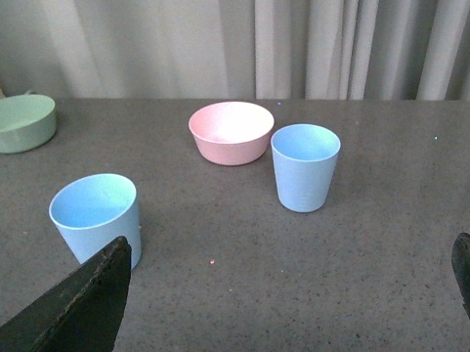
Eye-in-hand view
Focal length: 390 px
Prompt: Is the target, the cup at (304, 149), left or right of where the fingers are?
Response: right

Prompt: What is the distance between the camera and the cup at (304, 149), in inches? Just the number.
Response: 18.7

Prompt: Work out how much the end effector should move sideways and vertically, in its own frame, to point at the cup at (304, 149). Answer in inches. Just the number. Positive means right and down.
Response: [1.9, 6.3]

